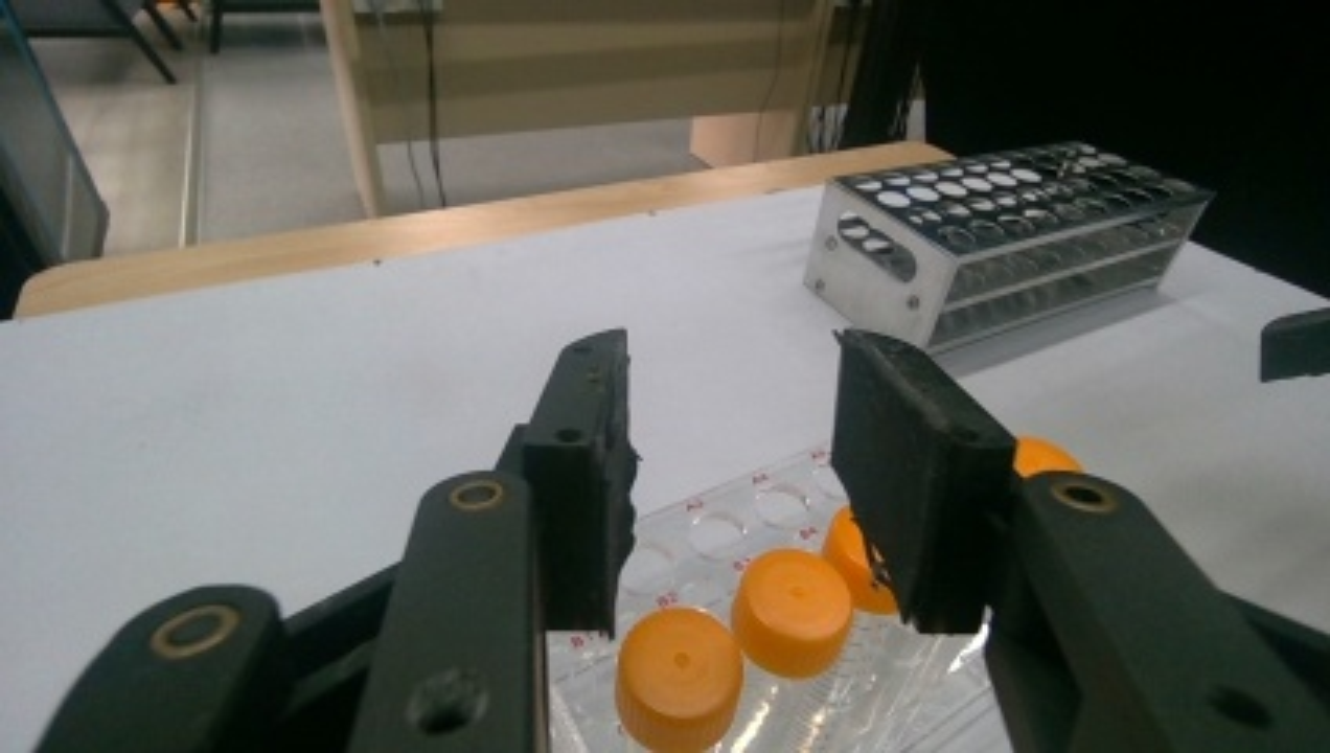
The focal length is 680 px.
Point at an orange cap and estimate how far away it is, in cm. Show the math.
Position in the image: (682, 660)
Endpoints: (619, 680), (741, 680)
Size in pixels = 741 - 619 = 122 px
Real size ~ 2.0 cm
Depth = focal length * real size / size in pixels = 680 * 2.0 / 122 = 11.1 cm
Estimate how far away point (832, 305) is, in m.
0.432
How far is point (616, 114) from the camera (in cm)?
168.4
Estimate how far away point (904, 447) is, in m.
0.086
